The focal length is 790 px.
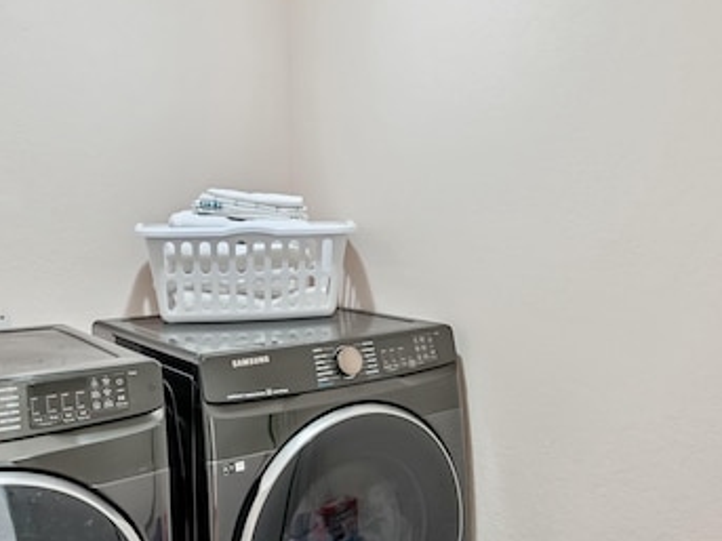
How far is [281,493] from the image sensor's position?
1601 mm

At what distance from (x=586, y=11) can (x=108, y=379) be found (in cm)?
116

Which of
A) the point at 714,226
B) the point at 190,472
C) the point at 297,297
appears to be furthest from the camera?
the point at 297,297

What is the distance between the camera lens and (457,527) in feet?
6.11

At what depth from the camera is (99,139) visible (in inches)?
84.5

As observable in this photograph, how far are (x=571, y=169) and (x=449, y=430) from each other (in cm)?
67

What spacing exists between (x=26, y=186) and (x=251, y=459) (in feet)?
3.24

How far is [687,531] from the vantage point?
1456 mm

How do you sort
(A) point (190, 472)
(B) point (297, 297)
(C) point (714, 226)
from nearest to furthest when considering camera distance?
1. (C) point (714, 226)
2. (A) point (190, 472)
3. (B) point (297, 297)

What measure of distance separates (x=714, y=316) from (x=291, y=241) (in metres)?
1.06

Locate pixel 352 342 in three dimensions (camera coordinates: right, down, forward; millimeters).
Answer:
(-17, 155, 1750)

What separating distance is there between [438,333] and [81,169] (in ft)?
3.45

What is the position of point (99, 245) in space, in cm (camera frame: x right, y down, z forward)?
(-70, -7, 217)

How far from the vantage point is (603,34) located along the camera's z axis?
1.52 meters

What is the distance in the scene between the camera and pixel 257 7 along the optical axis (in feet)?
7.88

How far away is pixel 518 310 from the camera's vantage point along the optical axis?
5.74 ft

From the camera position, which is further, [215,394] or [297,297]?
[297,297]

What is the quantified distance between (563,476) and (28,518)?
3.38ft

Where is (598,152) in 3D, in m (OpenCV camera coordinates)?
(0.47, -0.24, 1.55)

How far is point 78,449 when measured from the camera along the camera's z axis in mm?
1390

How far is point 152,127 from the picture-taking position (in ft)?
7.32

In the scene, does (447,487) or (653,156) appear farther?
(447,487)

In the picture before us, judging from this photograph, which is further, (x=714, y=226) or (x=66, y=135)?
(x=66, y=135)
